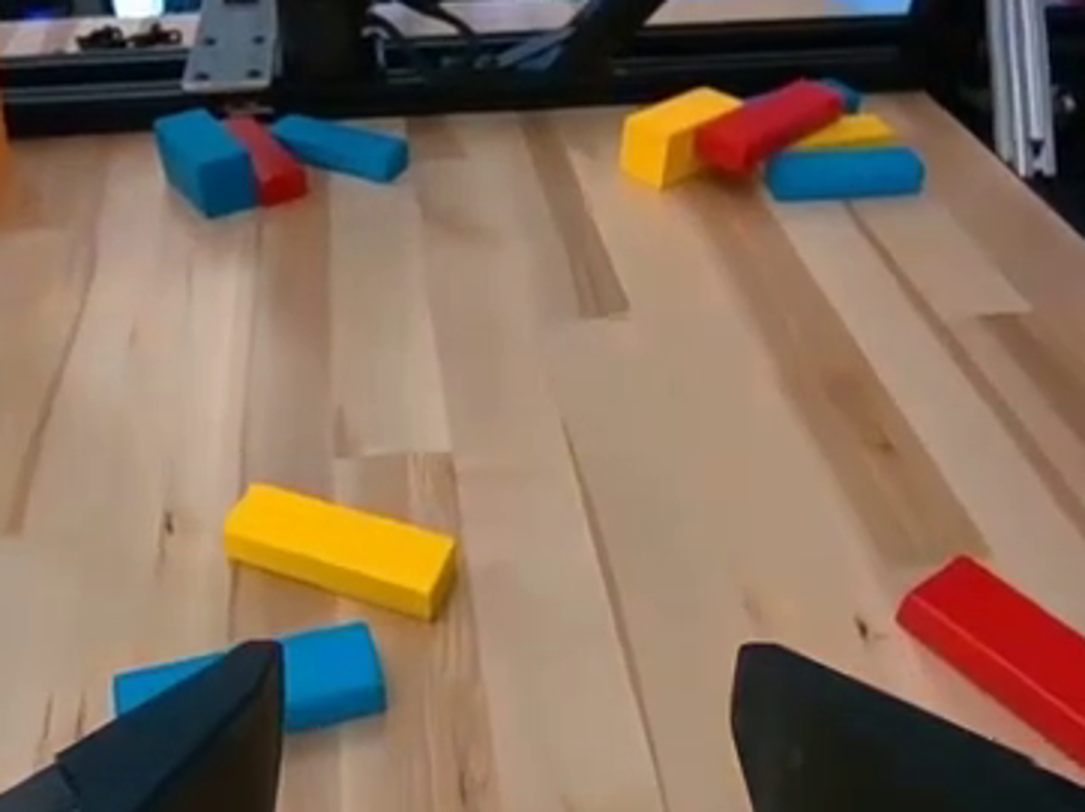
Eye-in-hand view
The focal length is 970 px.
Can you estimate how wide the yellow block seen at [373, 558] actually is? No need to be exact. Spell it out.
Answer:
Three centimetres
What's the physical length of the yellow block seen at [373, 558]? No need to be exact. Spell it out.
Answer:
Eight centimetres
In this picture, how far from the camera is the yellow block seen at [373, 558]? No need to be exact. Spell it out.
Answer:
Thirty-one centimetres
